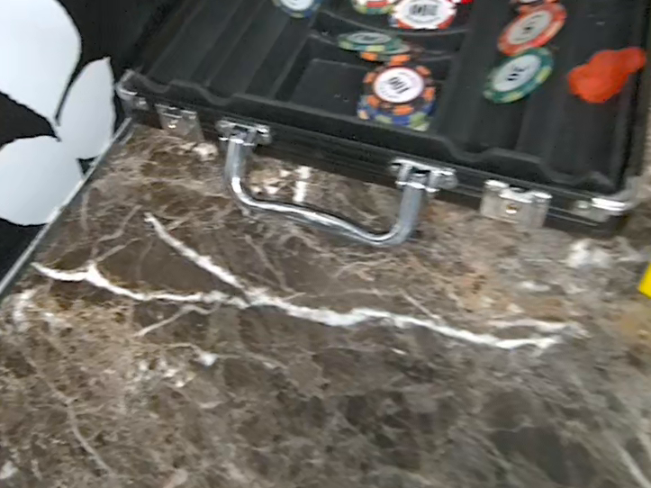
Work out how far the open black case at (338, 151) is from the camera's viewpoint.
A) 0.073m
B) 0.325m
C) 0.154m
B)
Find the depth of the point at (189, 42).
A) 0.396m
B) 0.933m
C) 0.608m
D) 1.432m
A)
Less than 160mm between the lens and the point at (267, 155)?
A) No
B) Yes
A)
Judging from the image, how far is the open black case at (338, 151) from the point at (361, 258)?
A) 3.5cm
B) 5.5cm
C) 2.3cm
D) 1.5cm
B)
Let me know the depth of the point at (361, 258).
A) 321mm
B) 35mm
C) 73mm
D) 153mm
A)
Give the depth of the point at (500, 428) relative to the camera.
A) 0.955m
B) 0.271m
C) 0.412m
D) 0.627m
B)
